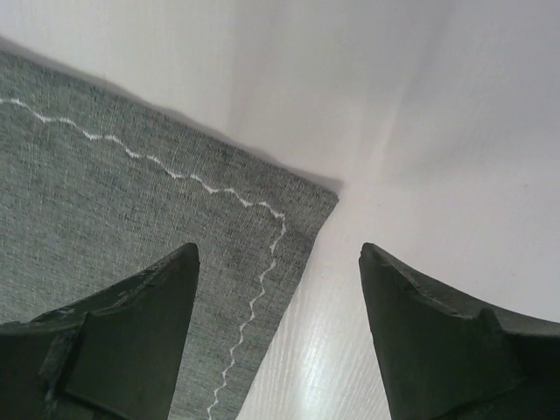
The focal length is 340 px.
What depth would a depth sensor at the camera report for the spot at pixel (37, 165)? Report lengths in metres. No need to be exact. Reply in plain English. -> Somewhere near 0.18 m.
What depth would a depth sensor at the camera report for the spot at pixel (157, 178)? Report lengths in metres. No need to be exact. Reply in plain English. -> Somewhere near 0.17 m.
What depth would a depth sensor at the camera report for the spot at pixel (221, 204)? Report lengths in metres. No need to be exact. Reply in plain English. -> Somewhere near 0.18 m.
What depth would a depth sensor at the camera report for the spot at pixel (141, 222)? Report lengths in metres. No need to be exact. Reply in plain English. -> Somewhere near 0.19 m.
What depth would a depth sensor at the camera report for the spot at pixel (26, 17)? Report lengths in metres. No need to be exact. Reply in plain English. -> Somewhere near 0.15 m.
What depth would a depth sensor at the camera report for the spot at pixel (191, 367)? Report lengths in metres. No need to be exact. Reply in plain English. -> Somewhere near 0.24 m.
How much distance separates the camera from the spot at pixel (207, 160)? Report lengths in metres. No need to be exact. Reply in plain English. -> It's roughly 0.17 m from the lens.
